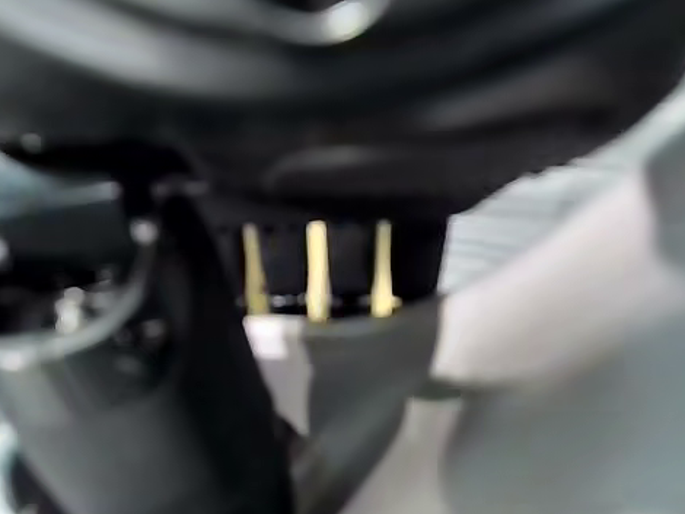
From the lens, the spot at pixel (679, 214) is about 14.0 centimeters away.
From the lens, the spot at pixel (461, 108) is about 5.1 centimeters away.
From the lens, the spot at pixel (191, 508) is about 5.9 centimeters away.
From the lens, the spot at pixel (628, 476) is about 8.1 centimeters away.
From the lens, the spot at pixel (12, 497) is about 6.7 centimeters away.
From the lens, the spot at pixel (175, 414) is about 5.2 centimeters away.
